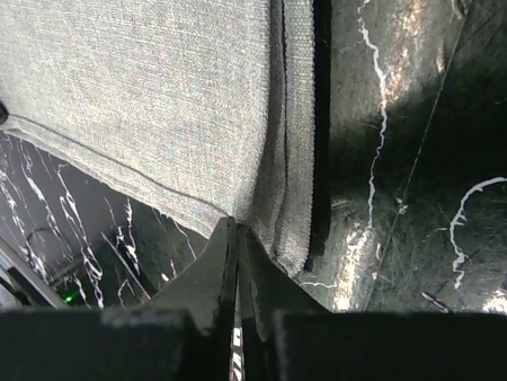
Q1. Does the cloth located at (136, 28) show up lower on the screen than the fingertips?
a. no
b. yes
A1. a

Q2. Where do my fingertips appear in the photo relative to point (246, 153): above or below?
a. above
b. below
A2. b

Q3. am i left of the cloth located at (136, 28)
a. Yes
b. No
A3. b

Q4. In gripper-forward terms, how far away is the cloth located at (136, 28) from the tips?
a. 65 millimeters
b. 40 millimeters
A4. a

